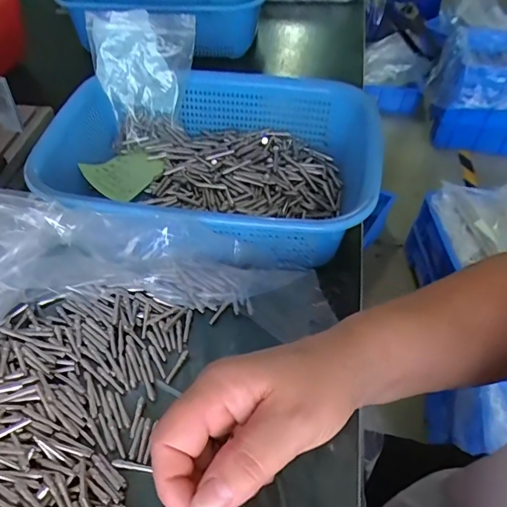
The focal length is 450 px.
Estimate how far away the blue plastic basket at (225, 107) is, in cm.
41.8
